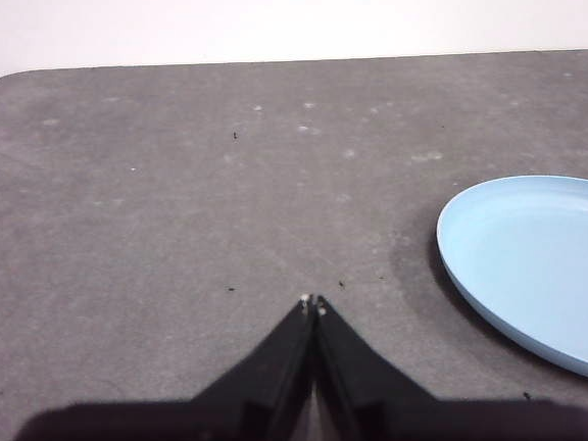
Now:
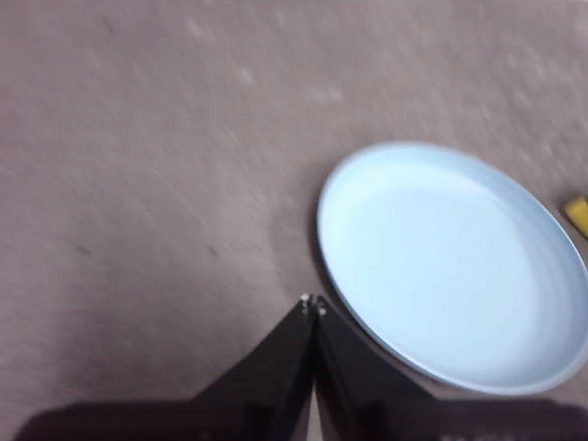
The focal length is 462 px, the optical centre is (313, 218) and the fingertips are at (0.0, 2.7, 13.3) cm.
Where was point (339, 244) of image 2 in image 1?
[464, 267]
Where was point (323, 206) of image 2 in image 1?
[440, 235]
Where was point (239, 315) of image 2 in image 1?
[372, 333]
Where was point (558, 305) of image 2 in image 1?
out of view
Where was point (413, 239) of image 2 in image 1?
[546, 257]
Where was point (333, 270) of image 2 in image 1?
[466, 287]
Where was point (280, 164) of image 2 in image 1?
[391, 212]
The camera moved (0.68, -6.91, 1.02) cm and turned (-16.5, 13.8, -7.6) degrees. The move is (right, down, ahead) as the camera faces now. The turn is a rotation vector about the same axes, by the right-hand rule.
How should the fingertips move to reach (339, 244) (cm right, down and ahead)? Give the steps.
In image 1: (464, 267)
Lens distortion: small
Without the rotation = (464, 267) rotated by (16.5, -13.8, 7.6) degrees = (349, 145)
Shift in y = 145 - 244 = -99 px
Pixels from centre = 145 - 218 = -73 px
Depth = (focal length * move down - pixels from centre * move ahead) / shift = (462 * (-6.91) - (-73) * 1.02) / (-99) = (-3192.42 - (-74.46)) / (-99) = -3117.96 / (-99) = 31.5 cm
Right of the camera = (x - centre x) * depth / focal length = (339 - 313) * 31.5 / 462 = 1.8 cm
Down from the camera = (y - centre y) * depth / focal length = (244 - 218) * 31.5 / 462 = 1.8 cm
From the fingertips = (right, down, depth) - fingertips = (1.8, 1.8, 31.5) - (0.0, 2.7, 13.3) = (1.8, -0.9, 18.2) cm
Between the fingers? no
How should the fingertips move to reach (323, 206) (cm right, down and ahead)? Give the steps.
In image 1: (440, 235)
Lens distortion: small
Without the rotation = (440, 235) rotated by (16.5, -13.8, 7.6) degrees = (333, 110)
Shift in y = 110 - 206 = -96 px
Pixels from centre = 110 - 218 = -108 px
Depth = (focal length * move down - pixels from centre * move ahead) / shift = (462 * (-6.91) - (-108) * 1.02) / (-96) = (-3192.42 - (-110.16)) / (-96) = -3082.26 / (-96) = 32.1 cm
Right of the camera = (x - centre x) * depth / focal length = (323 - 313) * 32.1 / 462 = 0.7 cm
Down from the camera = (y - centre y) * depth / focal length = (206 - 218) * 32.1 / 462 = -0.8 cm
From the fingertips = (right, down, depth) - fingertips = (0.7, -0.8, 32.1) - (0.0, 2.7, 13.3) = (0.7, -3.5, 18.8) cm
Between the fingers? no
